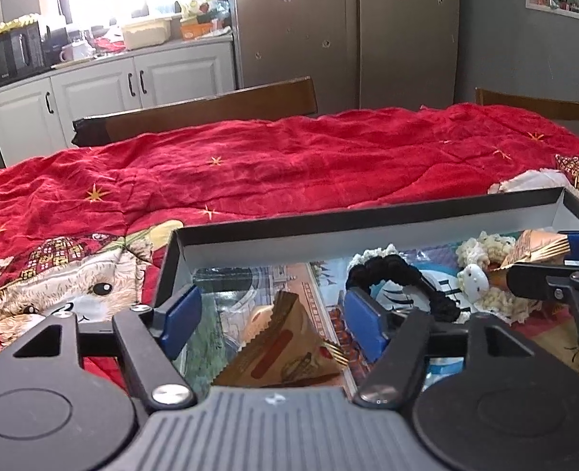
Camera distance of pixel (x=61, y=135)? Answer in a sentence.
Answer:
The distance between the lens and pixel (x=61, y=135) is 145.4 centimetres.
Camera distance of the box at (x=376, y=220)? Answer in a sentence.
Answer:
The distance between the lens and the box at (x=376, y=220) is 23.2 centimetres.
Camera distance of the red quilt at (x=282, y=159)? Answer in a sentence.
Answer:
The distance between the lens and the red quilt at (x=282, y=159) is 36.0 centimetres.
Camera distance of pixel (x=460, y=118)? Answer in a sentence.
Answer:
The distance between the lens and pixel (x=460, y=118) is 46.8 centimetres.
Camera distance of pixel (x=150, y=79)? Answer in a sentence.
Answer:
The distance between the lens and pixel (x=150, y=79) is 141.5 centimetres.
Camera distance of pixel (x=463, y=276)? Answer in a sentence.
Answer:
The distance between the lens and pixel (x=463, y=276) is 20.1 centimetres.
